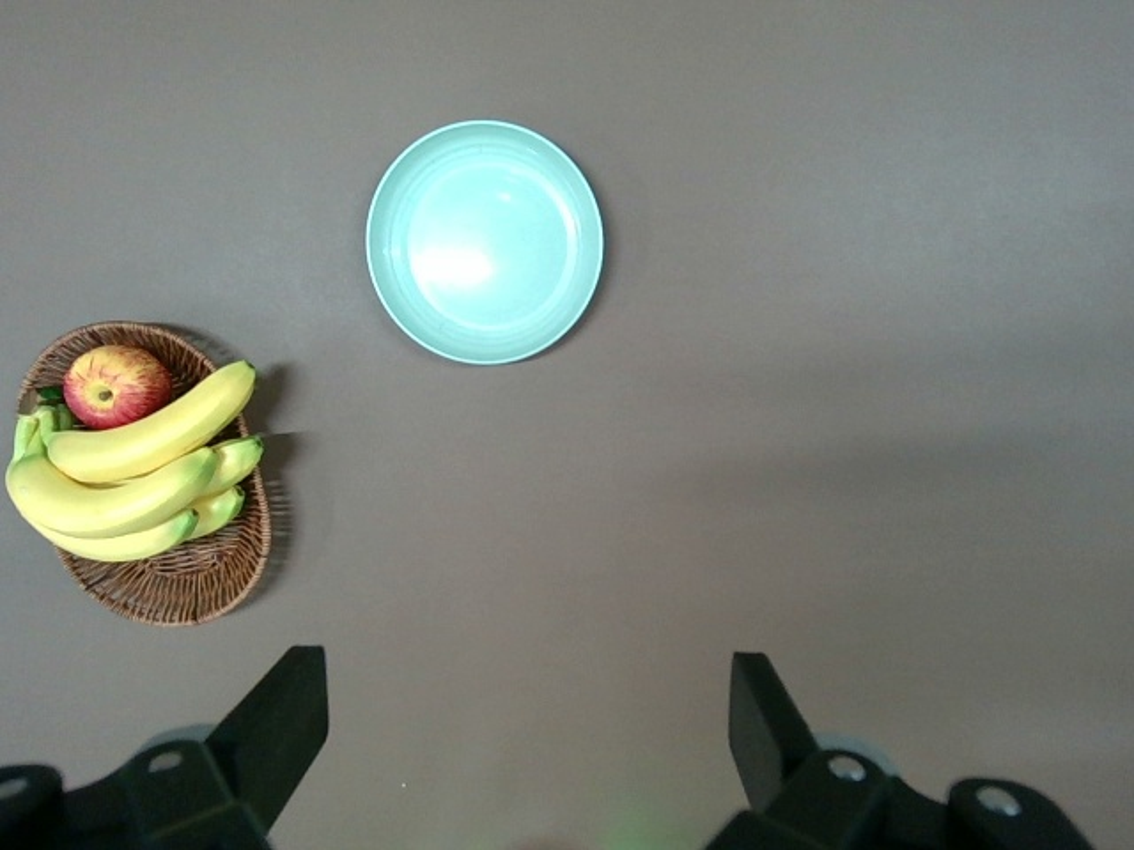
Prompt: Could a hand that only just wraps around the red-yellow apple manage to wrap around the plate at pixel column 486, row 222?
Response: no

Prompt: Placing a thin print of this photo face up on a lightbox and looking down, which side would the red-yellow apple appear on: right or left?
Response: left

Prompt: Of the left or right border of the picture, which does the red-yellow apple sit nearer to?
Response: left

